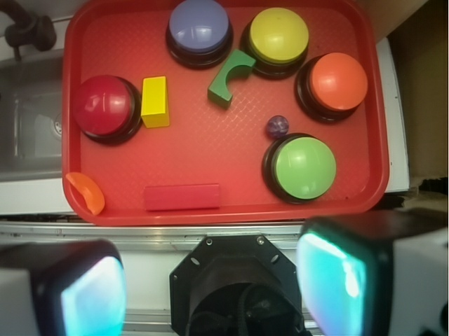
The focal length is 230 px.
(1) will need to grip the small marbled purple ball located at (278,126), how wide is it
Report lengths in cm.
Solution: ~2.6 centimeters
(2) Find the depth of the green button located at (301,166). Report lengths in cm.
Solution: ~25.8 centimeters
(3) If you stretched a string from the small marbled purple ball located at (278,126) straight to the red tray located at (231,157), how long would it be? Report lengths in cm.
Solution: ~6.8 centimeters
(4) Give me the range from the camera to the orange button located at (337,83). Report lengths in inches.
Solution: ~10.3 inches
